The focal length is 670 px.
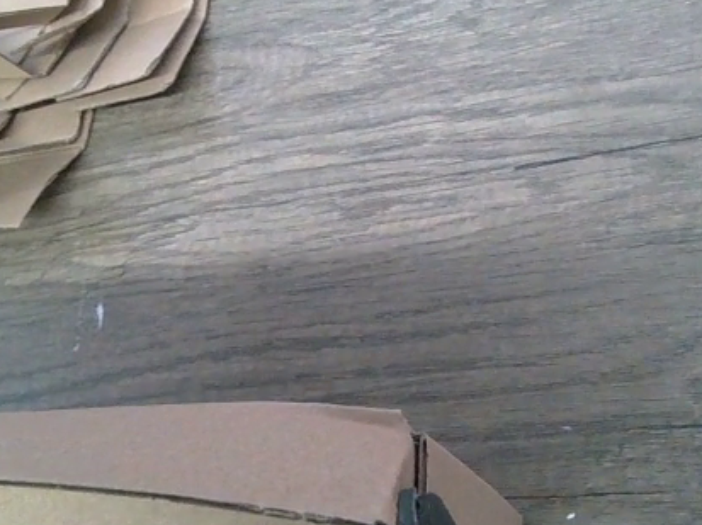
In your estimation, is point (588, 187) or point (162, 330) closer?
point (588, 187)

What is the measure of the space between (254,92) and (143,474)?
239 mm

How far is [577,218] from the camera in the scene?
0.794ft

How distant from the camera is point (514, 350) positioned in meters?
0.231

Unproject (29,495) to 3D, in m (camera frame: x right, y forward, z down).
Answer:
(-0.054, 0.111, 0.039)

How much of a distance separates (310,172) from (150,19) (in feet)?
0.437

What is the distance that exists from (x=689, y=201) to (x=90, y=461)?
0.687 feet

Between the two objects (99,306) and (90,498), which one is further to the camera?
(99,306)

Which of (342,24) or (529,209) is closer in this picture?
(529,209)

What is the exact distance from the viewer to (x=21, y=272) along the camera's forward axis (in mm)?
323

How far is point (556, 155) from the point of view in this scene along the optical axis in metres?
0.254

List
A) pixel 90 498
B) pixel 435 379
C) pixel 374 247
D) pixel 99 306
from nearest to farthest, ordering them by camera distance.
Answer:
pixel 90 498 → pixel 435 379 → pixel 374 247 → pixel 99 306

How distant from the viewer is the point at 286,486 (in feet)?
0.315

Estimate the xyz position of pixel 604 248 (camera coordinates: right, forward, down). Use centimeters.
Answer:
(9.1, 23.4, -0.5)

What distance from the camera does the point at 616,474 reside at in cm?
20.5

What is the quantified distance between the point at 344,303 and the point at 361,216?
0.037 meters

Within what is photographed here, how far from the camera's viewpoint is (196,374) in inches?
10.62

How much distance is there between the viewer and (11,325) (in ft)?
1.024

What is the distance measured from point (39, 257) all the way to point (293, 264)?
0.133m

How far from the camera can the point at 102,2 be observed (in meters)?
0.328

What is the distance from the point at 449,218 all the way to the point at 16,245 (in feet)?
0.703

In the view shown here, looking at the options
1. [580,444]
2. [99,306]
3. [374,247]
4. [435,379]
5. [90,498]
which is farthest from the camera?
[99,306]

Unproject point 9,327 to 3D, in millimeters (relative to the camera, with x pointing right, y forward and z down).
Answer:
(-158, 312, 30)
